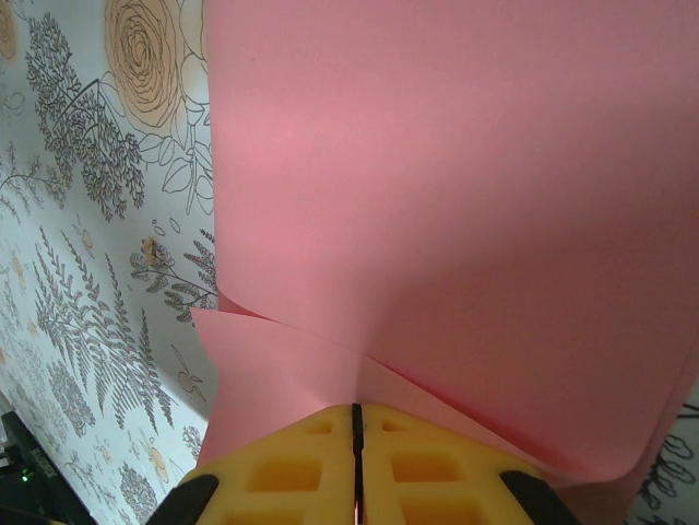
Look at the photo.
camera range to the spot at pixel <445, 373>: 7.9 centimeters.
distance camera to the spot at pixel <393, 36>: 6.6 centimeters.
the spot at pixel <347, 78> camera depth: 7.4 centimeters.
